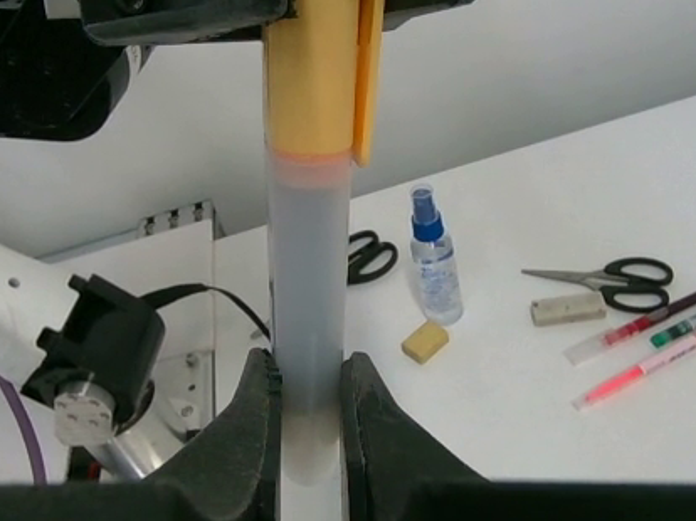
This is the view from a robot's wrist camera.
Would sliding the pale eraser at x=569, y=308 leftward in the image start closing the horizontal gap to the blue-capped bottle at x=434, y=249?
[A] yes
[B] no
A

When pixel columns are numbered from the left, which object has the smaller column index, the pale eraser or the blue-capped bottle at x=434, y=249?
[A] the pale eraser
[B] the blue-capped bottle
B

